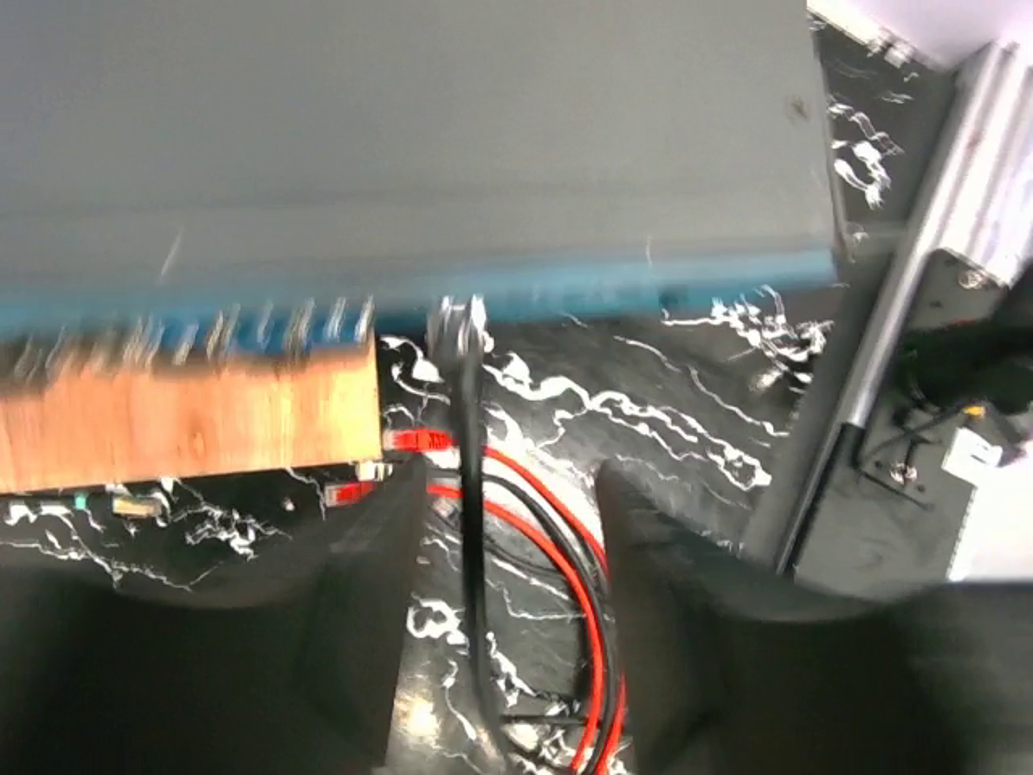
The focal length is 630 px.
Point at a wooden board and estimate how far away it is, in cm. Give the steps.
Pixel: (131, 427)
Edges: (182, 375), (193, 475)
Apparent size = sqrt((193 - 182)^2 + (475 - 375)^2) = 101 px
Real size ≈ 6.1 cm
Distance = focal length * real size / apparent size = 630 * 6.1 / 101 = 38.0 cm
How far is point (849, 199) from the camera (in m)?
0.50
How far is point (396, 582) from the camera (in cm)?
11.4
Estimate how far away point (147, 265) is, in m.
0.11
